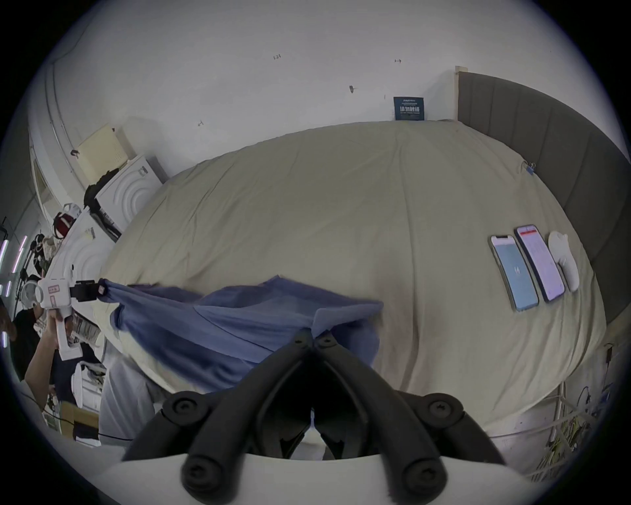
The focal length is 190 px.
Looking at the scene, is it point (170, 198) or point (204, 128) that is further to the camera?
point (204, 128)

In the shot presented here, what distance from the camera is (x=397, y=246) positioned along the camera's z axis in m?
0.28

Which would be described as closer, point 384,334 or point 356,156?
point 384,334

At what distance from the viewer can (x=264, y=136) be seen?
0.99 meters

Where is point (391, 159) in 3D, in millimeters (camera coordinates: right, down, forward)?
(209, -255, 445)

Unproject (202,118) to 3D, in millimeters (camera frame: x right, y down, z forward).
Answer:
(-750, -890, 875)

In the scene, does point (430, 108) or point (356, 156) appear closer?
point (356, 156)

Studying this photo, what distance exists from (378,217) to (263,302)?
9.74 inches

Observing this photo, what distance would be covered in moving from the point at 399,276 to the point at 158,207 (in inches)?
42.39

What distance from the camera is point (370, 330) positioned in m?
0.21

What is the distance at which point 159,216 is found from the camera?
2.110ft

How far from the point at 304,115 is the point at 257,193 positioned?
73.9cm

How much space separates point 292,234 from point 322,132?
0.65 m

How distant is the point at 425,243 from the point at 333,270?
0.16 metres

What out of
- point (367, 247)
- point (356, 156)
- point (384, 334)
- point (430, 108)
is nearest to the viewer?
point (384, 334)

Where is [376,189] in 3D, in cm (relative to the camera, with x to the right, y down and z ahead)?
(13.3, -13.7, 37.9)

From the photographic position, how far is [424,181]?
36.2 centimetres

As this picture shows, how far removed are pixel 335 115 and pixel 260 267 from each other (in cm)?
98.5

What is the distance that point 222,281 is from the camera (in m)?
0.32

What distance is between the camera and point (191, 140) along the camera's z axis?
3.277 feet

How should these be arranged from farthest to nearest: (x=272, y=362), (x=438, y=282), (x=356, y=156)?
(x=356, y=156), (x=438, y=282), (x=272, y=362)

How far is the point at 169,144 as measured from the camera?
1006 millimetres

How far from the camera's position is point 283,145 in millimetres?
723
